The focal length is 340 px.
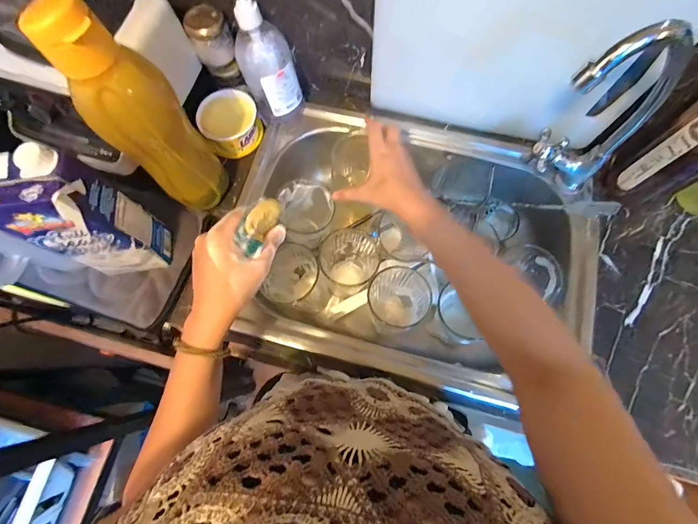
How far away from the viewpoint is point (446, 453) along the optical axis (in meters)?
0.235

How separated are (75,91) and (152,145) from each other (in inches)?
3.17

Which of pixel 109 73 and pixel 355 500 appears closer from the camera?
pixel 355 500

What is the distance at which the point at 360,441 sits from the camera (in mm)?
243

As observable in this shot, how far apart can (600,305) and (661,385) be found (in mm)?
114

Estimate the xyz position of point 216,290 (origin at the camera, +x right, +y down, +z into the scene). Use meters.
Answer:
(-0.129, 0.028, 0.325)

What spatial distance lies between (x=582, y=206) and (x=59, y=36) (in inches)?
24.57

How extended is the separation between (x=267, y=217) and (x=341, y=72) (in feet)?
1.023

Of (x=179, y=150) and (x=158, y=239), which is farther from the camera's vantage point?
(x=158, y=239)

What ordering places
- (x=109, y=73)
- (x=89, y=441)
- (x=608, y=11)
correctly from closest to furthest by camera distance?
(x=109, y=73)
(x=608, y=11)
(x=89, y=441)

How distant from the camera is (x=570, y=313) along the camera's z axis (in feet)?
1.473

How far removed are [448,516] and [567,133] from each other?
0.523m

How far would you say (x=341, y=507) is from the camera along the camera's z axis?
0.639 feet

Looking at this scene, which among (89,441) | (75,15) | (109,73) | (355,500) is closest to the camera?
(355,500)

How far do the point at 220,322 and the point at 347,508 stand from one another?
20.0 cm

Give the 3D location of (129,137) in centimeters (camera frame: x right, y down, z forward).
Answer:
(-23.3, -13.2, 35.7)

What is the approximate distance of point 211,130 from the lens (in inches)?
21.26

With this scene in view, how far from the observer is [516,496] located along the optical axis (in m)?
0.207

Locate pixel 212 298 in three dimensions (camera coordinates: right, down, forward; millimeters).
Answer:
(-133, 36, 326)

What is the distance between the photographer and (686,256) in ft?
1.535

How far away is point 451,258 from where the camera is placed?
353 millimetres

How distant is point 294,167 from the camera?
56.4 centimetres

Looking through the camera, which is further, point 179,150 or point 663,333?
point 663,333
